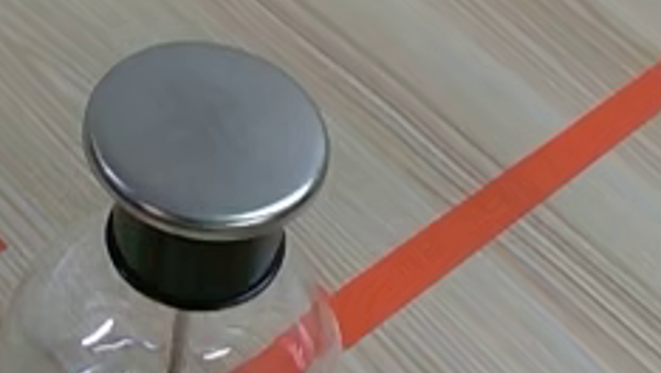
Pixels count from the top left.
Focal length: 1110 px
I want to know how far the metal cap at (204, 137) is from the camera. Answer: I'd say 22.2cm.
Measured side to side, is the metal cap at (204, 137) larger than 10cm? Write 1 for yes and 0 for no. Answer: 0
